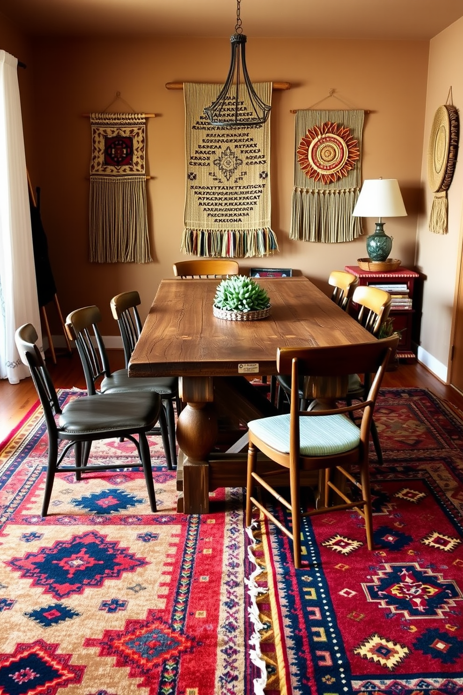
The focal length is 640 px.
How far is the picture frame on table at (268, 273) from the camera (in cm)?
545.3
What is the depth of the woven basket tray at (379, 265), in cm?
503.9
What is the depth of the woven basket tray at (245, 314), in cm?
299.6
